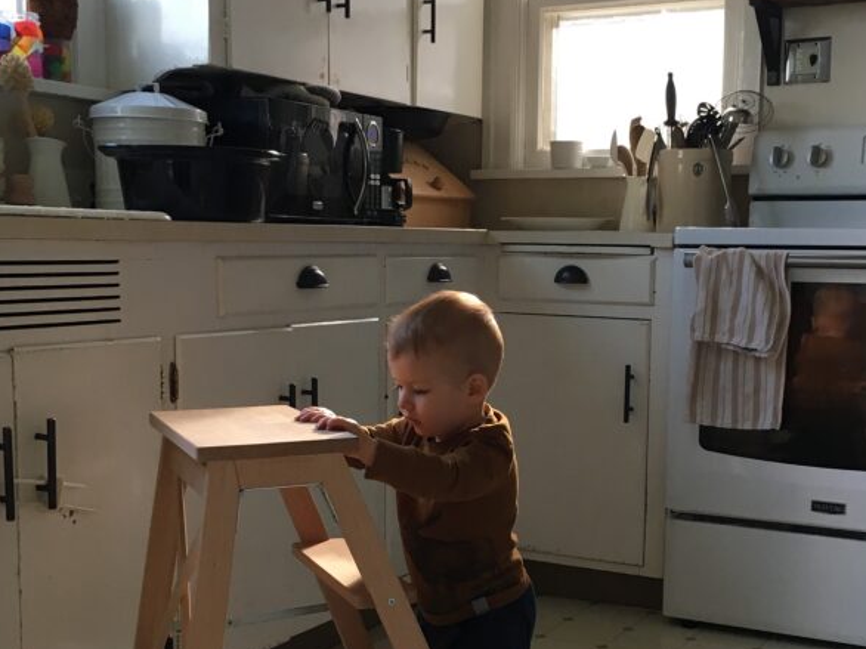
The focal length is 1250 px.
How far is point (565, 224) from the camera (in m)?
3.301
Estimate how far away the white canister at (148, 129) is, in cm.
243.6
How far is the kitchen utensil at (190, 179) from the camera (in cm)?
227.9
